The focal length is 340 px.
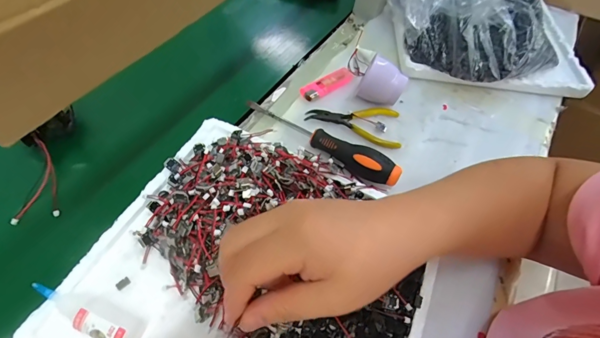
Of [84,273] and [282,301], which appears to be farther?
[84,273]

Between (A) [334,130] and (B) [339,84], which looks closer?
(A) [334,130]

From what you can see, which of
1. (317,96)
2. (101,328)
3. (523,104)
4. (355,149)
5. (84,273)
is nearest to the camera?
(101,328)

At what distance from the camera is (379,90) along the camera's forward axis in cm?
43.2

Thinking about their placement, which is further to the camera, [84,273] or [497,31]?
[497,31]

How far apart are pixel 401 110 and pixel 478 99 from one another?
12.1 centimetres

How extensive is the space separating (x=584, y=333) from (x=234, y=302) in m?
0.20

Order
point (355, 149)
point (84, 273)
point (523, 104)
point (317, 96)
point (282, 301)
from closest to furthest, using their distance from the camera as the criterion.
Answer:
point (282, 301), point (84, 273), point (355, 149), point (317, 96), point (523, 104)

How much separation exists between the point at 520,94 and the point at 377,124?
237mm

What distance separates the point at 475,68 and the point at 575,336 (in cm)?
35.0

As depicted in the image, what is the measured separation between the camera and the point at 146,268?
0.949 ft

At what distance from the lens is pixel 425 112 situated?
455 millimetres

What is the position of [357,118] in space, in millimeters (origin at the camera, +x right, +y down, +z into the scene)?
(71, -63, 422)

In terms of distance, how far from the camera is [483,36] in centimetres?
45.1

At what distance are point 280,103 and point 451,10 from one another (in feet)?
0.88

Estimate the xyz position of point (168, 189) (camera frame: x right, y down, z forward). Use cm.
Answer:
(-12.7, 1.9, 32.9)

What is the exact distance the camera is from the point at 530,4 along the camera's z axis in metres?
0.51

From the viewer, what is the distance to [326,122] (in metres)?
0.41

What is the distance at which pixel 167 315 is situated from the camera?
27.4 cm

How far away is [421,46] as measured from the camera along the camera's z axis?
0.46 m

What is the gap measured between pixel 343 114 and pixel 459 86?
0.19m

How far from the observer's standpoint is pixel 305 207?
20.5 centimetres

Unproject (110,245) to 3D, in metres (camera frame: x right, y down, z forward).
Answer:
(-0.164, 0.066, 0.295)
